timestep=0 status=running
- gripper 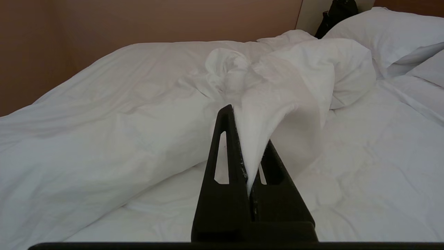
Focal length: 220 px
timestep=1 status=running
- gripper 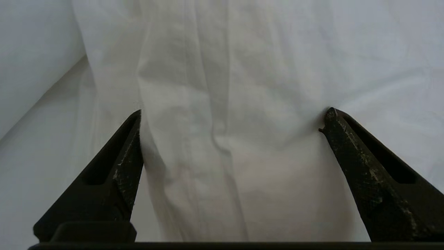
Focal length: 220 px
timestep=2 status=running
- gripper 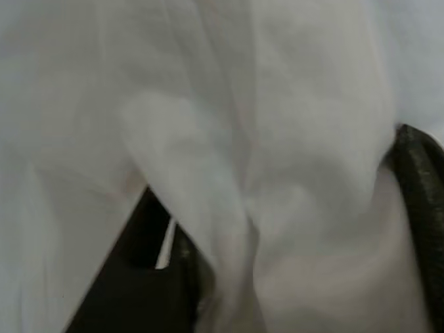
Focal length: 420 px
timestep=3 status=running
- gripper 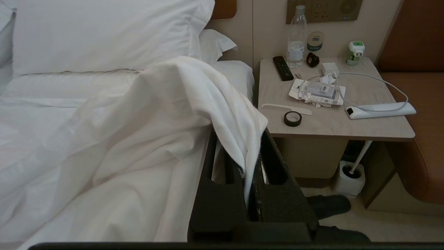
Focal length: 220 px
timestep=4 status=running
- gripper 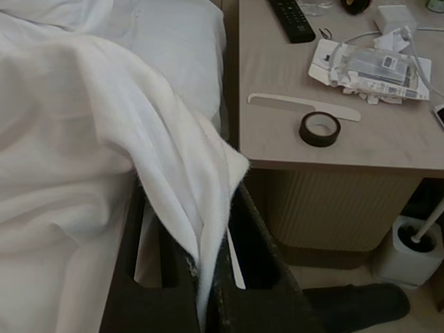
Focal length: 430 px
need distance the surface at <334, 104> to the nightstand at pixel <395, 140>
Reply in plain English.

The estimated distance from the nightstand at pixel <395, 140> to the surface at <334, 104> is 106 millimeters.

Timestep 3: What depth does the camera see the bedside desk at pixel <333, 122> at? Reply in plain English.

The distance between the lens and the bedside desk at pixel <333, 122> is 726 millimeters.

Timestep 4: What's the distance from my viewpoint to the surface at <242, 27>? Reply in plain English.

The depth at the surface at <242, 27> is 852 millimeters.

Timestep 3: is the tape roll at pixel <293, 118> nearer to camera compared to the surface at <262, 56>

yes

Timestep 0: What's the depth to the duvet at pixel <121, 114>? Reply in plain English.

The duvet at pixel <121, 114> is at a depth of 605 millimeters.

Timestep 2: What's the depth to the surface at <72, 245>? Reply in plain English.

From where the picture was taken, the surface at <72, 245> is about 192 millimeters away.

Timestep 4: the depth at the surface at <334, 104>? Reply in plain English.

The surface at <334, 104> is at a depth of 717 millimeters.

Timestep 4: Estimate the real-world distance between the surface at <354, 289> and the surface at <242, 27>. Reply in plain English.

The actual distance between the surface at <354, 289> and the surface at <242, 27> is close to 645 millimeters.

